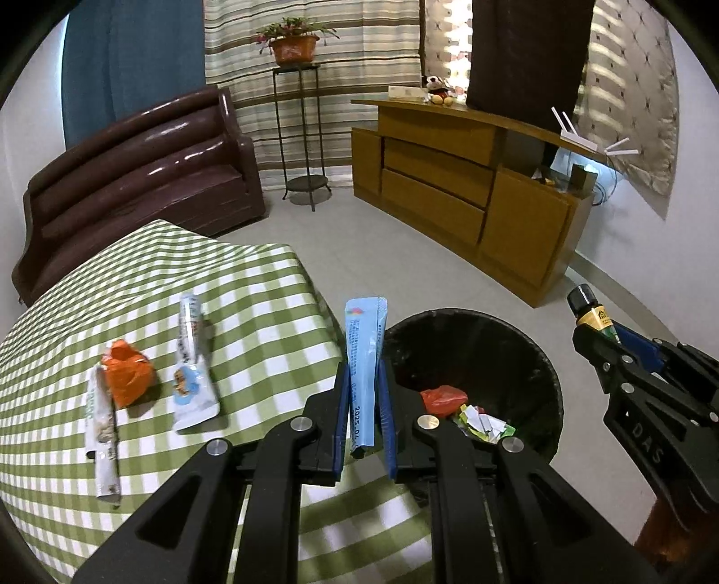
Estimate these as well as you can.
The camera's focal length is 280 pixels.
I need to know which is nearer the camera, pixel (362, 405) or pixel (450, 256).
Answer: pixel (362, 405)
What distance is pixel (298, 320) from the camera at?
Answer: 0.199 meters
Which is closer to the camera if you compare pixel (333, 309) and pixel (267, 427)?
Answer: pixel (267, 427)
What depth would a depth sensor at the camera report for pixel (475, 103)?
Answer: 1.111 meters
So how far away from us is pixel (352, 283) in this picture?
Answer: 1.136 meters
